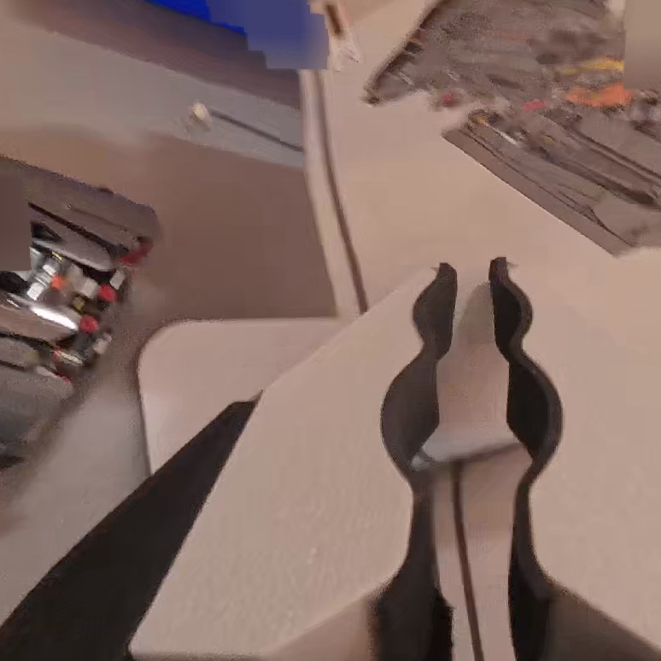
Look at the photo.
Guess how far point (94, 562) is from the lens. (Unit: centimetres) 7.8 centimetres
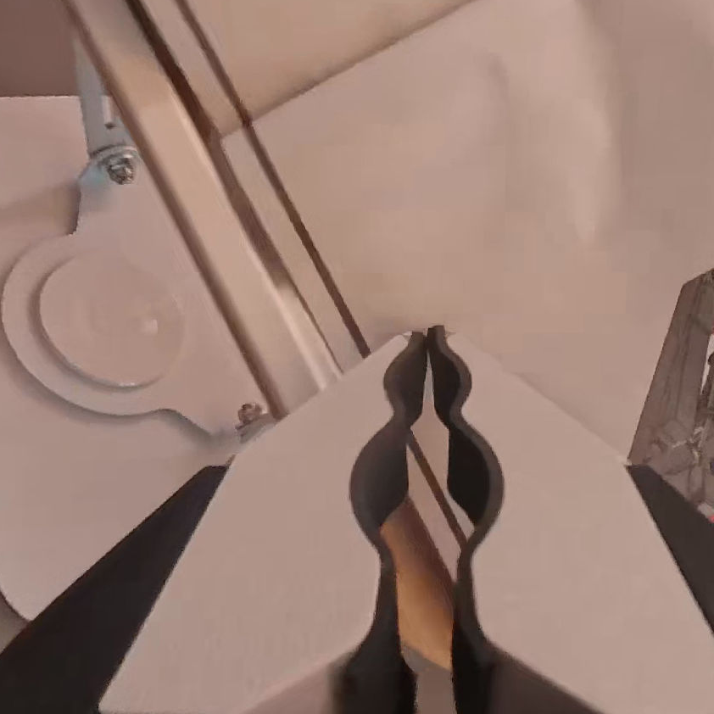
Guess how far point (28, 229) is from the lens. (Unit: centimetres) 31.8 centimetres
